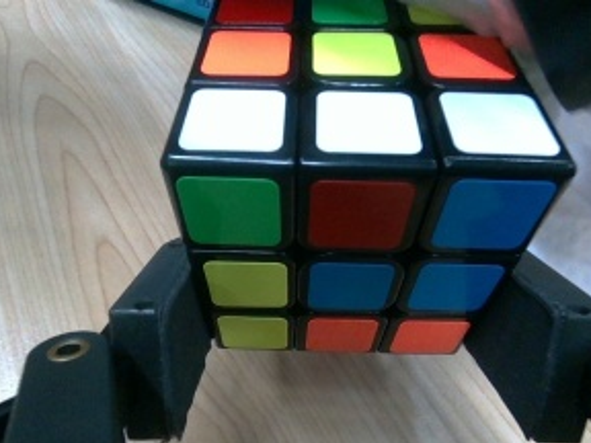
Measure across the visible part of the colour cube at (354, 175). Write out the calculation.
True size ≈ 5.2 cm
Edges: (162, 171), (564, 181)
Size in pixels = √((564 - 162)² + (181 - 171)²) = 402 px
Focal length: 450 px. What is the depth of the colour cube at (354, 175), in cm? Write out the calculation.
Distance = focal length · true size / size in pixels = 450 · 5.2 / 402 = 5.8 cm
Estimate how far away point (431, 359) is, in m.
0.158
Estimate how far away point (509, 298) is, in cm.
7.6
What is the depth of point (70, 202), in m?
0.170
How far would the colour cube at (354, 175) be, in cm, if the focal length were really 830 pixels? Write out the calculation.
Distance = focal length · true size / size in pixels = 830 · 5.2 / 402 = 10.7 cm
